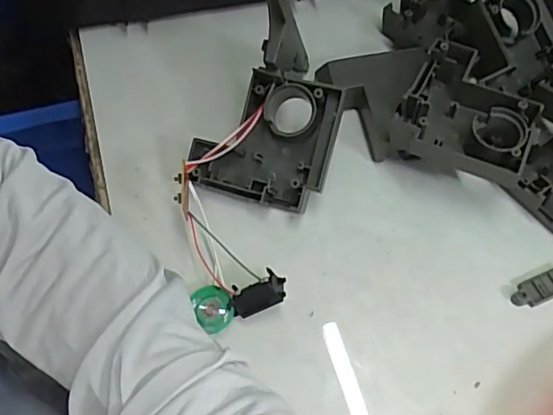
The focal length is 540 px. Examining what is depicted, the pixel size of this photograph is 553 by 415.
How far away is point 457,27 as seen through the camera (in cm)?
40.4

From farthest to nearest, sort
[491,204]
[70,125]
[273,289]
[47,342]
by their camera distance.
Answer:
1. [70,125]
2. [491,204]
3. [273,289]
4. [47,342]

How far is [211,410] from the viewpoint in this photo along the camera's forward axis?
0.21 m

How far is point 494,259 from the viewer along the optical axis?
318 millimetres

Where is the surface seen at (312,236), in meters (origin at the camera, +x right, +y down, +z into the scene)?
(0.022, 0.019, 0.329)

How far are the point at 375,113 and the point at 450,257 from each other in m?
0.11

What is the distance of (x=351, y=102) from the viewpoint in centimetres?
37.5

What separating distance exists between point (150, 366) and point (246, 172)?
161 mm

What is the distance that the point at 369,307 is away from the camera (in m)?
0.31

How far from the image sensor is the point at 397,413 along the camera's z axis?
0.895 ft

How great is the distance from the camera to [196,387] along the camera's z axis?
0.710 feet

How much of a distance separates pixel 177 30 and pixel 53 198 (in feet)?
0.69

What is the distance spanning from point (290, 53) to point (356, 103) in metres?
0.06

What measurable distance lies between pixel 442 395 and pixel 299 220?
0.13 m

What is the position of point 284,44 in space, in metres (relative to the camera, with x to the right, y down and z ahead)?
(0.005, -0.091, 0.321)

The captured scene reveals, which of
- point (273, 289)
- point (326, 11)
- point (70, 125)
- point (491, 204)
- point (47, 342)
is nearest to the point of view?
point (47, 342)

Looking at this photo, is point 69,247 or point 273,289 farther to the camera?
point 273,289

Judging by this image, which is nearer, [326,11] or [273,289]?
[273,289]

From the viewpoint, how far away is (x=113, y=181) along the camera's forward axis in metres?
0.36

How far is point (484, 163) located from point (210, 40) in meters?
0.23

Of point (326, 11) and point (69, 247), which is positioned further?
point (326, 11)

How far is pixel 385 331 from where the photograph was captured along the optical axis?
0.30m

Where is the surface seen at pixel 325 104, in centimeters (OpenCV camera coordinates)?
(2.9, -6.0, 33.2)
